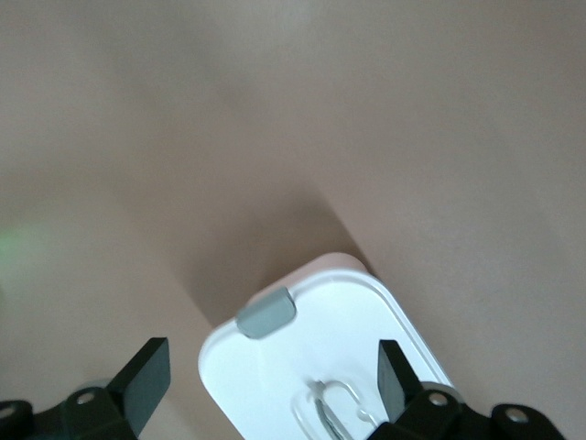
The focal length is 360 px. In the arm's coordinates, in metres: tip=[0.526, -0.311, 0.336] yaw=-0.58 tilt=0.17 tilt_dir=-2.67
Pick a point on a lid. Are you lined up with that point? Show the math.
Lid: at (317, 362)
Where the gripper would land: (308, 213)
Offset right in the picture ≈ 0.015 m
Offset up in the picture ≈ -0.134 m
Picture right, in the arm's axes = (cos(yaw), sin(yaw)) = (cos(-0.58), sin(-0.58)) = (0.836, -0.548)
Picture up, in the arm's axes = (-sin(yaw), cos(yaw)) = (0.548, 0.836)
Move = offset right × picture right + offset up × picture up = 0.015 × (0.836, -0.548) + (-0.134) × (0.548, 0.836) = (-0.061, -0.120) m
New position = tip + move = (0.526, -0.311) + (-0.061, -0.120) = (0.465, -0.431) m
Length of the move = √((-0.061)² + (-0.120)²) = 0.135 m
Lined up (within 0.02 m)? 0.135 ≥ 0.02, so no
